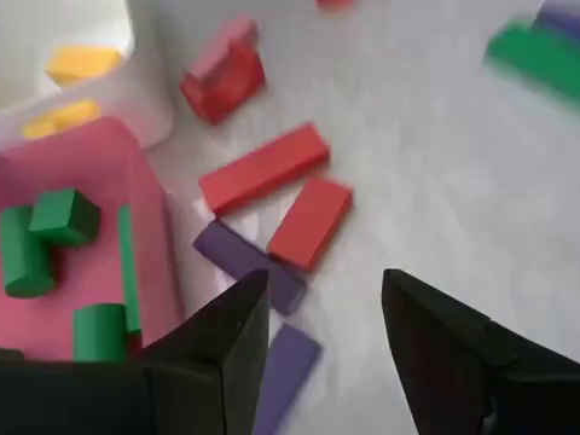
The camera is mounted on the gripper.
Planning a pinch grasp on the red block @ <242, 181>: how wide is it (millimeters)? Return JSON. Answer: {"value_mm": 30}
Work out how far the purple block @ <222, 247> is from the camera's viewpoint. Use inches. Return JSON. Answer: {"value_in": 9.8}
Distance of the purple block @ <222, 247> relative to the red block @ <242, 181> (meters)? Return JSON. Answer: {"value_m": 0.048}
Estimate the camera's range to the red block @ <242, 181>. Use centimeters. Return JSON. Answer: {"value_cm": 26.7}
